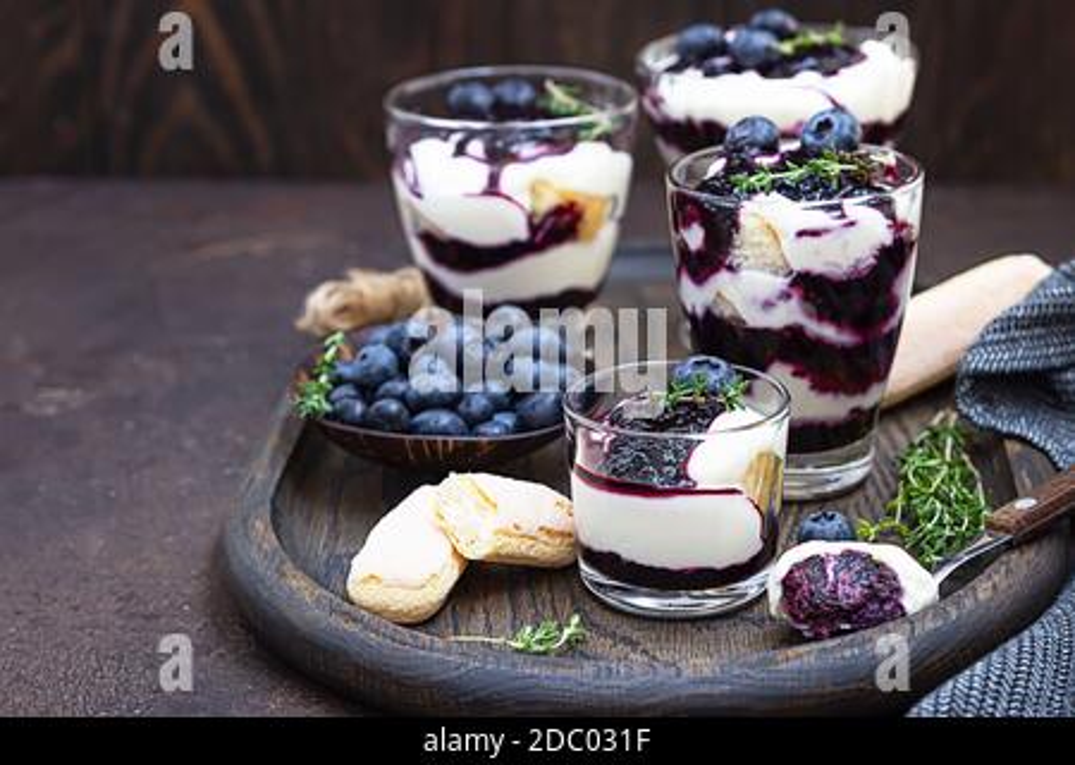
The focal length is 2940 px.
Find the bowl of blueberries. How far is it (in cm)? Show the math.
Pixel: (440, 388)
Opposite edges: (295, 398), (576, 378)
Apparent size = sqrt((576 - 295)**2 + (398 - 378)**2) = 282 px
True size ~ 8.9 cm
Distance from the camera = focal length * true size / apparent size = 2940 * 8.9 / 282 = 92.8 cm
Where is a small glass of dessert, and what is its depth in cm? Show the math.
Pixel: (801, 278)
Opposite edges: (768, 120), (839, 488)
Apparent size = sqrt((839 - 768)**2 + (488 - 120)**2) = 375 px
True size ~ 11.4 cm
Distance from the camera = focal length * true size / apparent size = 2940 * 11.4 / 375 = 89.4 cm
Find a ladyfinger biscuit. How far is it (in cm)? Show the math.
Pixel: (507, 519)
Opposite edges: (438, 500), (574, 541)
Apparent size = sqrt((574 - 438)**2 + (541 - 500)**2) = 142 px
True size ~ 4.2 cm
Distance from the camera = focal length * true size / apparent size = 2940 * 4.2 / 142 = 87.0 cm
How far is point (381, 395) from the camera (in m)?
0.928
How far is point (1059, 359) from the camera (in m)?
0.942
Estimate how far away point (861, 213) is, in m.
0.878
